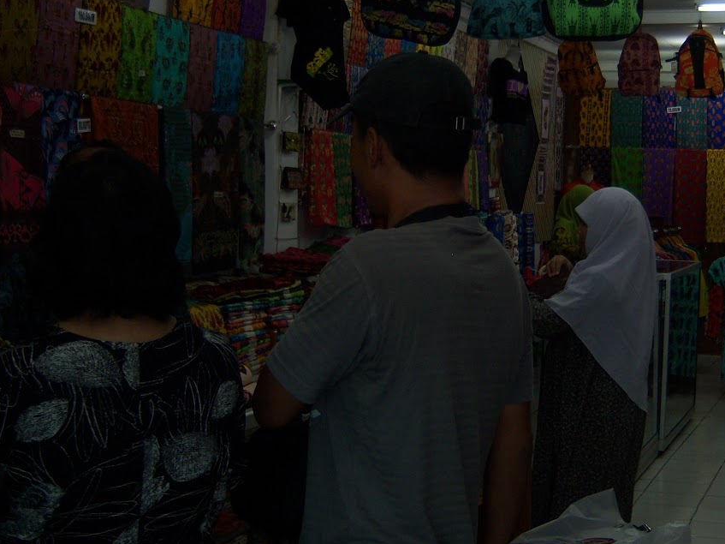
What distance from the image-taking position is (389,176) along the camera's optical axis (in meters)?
1.98

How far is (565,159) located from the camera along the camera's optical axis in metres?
13.6

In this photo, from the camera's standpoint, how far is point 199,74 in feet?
22.5

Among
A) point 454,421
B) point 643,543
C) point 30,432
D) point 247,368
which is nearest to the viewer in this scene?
point 30,432

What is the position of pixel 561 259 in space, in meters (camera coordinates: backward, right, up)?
(-5.15, 0.83, 0.05)

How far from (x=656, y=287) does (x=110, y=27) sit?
3.23 m

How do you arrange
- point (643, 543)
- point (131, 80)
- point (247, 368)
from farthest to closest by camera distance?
point (131, 80) > point (247, 368) > point (643, 543)

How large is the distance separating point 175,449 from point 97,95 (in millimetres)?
4515

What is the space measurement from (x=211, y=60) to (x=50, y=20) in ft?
4.84

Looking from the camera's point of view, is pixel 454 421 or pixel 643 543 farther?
pixel 643 543

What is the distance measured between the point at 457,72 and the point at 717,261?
8061 mm

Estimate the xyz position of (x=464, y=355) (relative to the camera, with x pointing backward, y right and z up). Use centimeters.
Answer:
(-194, 16, -13)

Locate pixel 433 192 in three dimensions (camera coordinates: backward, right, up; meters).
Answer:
(-1.98, 0.11, 0.13)

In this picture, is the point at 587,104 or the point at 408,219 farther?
the point at 587,104

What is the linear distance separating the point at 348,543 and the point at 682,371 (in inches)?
285

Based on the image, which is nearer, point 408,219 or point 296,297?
point 408,219

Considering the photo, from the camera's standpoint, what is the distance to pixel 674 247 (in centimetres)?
983

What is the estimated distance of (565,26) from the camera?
6653 mm

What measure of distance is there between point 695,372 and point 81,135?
4.99 metres

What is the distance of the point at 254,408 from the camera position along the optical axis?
194 centimetres

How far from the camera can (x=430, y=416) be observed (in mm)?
1910

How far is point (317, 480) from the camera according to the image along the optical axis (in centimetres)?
197

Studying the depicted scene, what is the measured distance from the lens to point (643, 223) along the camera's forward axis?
13.4ft
